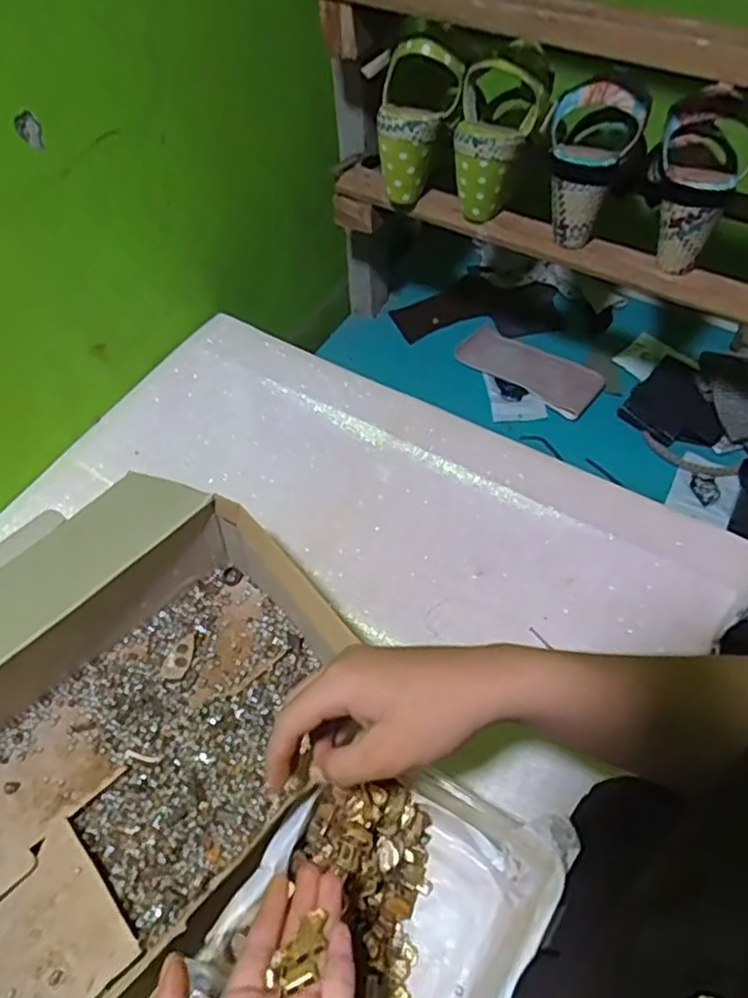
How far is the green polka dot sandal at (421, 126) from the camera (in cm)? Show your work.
Endpoints: (434, 40), (393, 206)
Real span ≈ 16.9 cm
Span in the image = √((434 − 393)² + (206 − 40)²) = 171 px
Focal length ≈ 690 px
Depth = focal length × real span ÷ span in the image = 690 × 16.9 ÷ 171 = 68.2 cm
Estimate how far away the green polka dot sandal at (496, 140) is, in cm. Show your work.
Endpoints: (517, 64), (464, 215)
Real span ≈ 15.5 cm
Span in the image = √((517 − 464)² + (215 − 64)²) = 160 px
Depth = focal length × real span ÷ span in the image = 690 × 15.5 ÷ 160 = 66.8 cm
